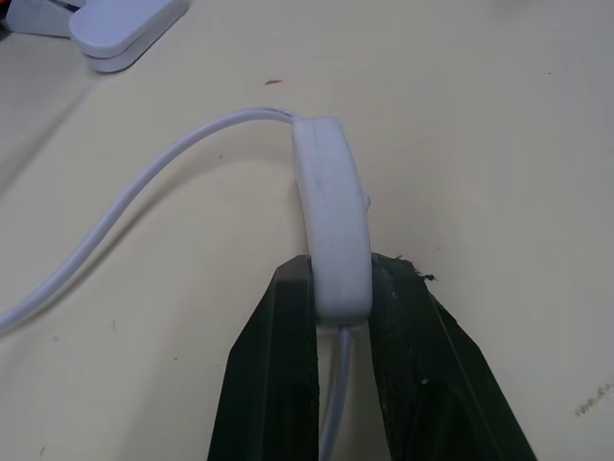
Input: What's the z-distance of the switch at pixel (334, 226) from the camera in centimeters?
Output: around 8.6 centimeters
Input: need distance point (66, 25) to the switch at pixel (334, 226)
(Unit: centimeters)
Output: around 20.3 centimeters
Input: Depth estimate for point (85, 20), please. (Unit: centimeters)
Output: around 17.7 centimeters
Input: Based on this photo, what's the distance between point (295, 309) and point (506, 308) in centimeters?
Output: around 6.9 centimeters
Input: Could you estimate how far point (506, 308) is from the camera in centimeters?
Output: around 10.7 centimeters
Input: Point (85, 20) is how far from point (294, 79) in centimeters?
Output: around 10.5 centimeters
